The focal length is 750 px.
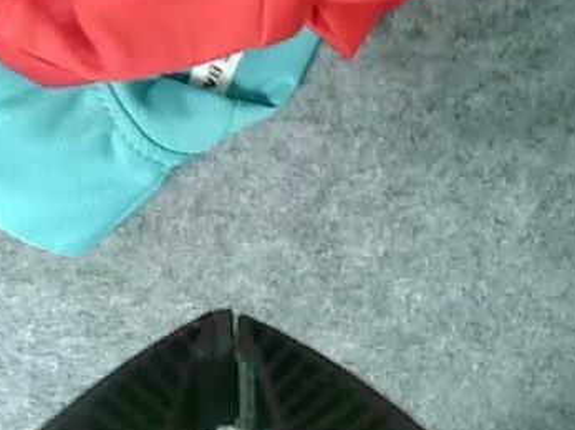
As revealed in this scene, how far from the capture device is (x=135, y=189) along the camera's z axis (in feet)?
0.622

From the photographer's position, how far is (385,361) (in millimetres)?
220

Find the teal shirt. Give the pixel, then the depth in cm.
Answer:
[0, 136], 17.6 cm

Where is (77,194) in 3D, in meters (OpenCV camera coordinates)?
(-0.053, -0.005, 0.187)

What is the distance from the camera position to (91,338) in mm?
223

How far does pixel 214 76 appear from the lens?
187 mm

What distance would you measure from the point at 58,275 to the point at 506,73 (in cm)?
13.7

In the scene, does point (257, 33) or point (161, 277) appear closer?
point (257, 33)

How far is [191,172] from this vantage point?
0.680 feet

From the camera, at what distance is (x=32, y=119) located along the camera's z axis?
0.175 metres

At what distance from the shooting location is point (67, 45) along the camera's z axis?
12.8 cm

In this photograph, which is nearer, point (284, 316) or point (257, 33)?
point (257, 33)

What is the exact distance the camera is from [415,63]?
0.197 meters

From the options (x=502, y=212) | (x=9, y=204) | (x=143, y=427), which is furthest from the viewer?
(x=502, y=212)

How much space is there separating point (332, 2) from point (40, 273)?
11.8cm

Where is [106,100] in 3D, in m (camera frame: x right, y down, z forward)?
(-0.043, -0.027, 0.177)

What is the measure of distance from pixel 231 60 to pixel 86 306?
0.087 m

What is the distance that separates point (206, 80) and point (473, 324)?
10.3cm
